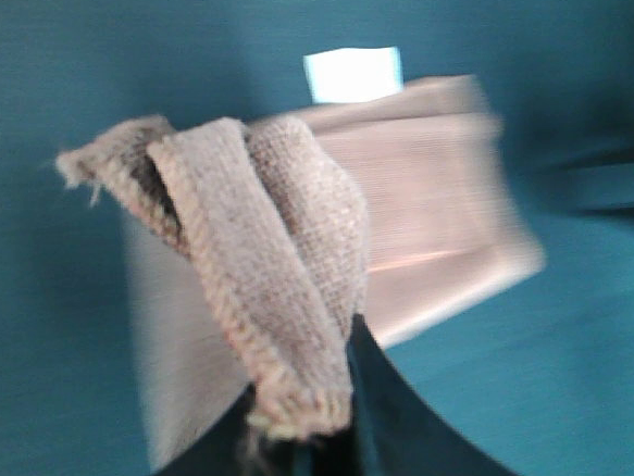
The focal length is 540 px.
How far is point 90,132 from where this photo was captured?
24.7 centimetres

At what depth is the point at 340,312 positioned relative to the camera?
11.5 cm

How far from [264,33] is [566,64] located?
0.198 meters

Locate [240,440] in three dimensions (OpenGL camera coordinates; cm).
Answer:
(-1.0, -2.6, -7.2)

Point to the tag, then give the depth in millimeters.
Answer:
(352,72), 291 millimeters

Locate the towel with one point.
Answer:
[290,291]

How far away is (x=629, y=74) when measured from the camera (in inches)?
14.11

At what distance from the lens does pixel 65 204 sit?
0.798 ft

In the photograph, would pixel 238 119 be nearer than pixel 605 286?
Yes

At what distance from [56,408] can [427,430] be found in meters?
0.216

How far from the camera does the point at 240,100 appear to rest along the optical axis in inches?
10.64

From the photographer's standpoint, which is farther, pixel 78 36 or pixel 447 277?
pixel 447 277

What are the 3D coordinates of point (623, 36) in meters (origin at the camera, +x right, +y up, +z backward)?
(0.207, 0.136, -0.357)

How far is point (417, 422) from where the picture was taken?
0.077 meters

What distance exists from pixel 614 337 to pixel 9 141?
0.362m

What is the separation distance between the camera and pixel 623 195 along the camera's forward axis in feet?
1.129

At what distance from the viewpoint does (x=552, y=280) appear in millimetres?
336

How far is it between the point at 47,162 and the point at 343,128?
14.5 centimetres
